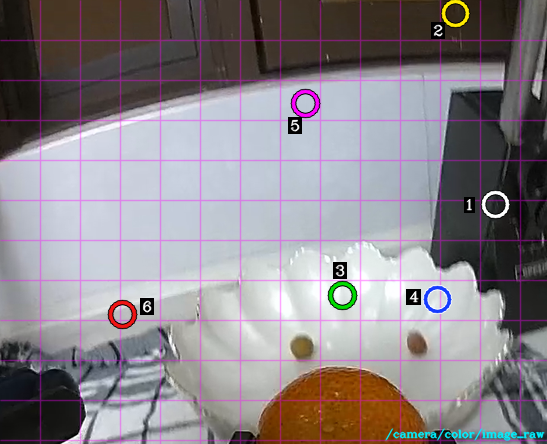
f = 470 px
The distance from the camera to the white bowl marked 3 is 48.0 centimetres.
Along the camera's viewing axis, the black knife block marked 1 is 36.8 centimetres out.
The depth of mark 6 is 53.3 centimetres.
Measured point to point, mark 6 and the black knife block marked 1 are 42.2 centimetres apart.
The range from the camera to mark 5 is 50.7 centimetres.
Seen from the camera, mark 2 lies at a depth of 55.5 centimetres.
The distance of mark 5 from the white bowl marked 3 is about 21.4 centimetres.
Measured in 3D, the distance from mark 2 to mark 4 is 39.3 centimetres.
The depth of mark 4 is 42.4 centimetres.
